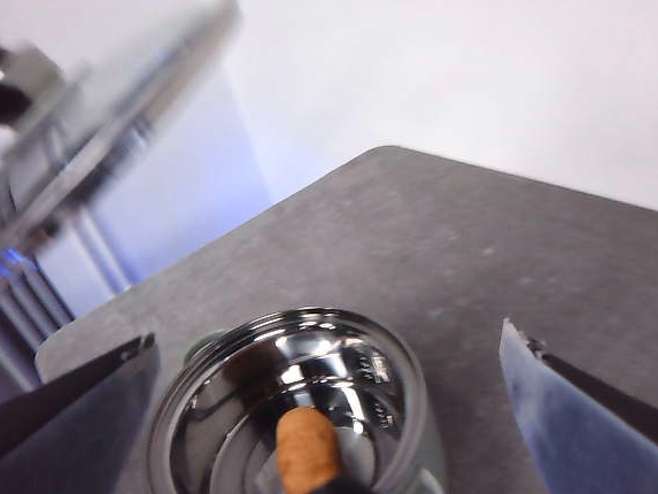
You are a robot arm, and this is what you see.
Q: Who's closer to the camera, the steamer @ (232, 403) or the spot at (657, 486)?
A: The spot at (657, 486)
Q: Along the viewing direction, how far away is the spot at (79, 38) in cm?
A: Roughly 125.8 cm
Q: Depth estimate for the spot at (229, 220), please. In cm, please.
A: Roughly 168.5 cm
